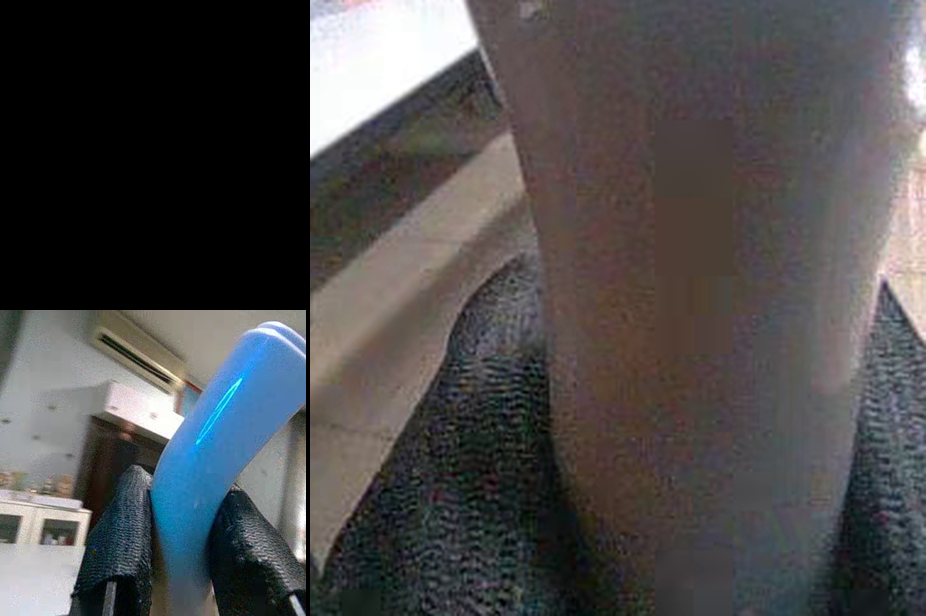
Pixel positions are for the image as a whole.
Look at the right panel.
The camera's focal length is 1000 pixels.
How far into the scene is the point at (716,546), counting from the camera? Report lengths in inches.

Around 2.3in.

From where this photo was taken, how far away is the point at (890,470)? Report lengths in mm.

Around 64mm.

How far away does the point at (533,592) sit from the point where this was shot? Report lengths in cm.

Around 5.8cm.

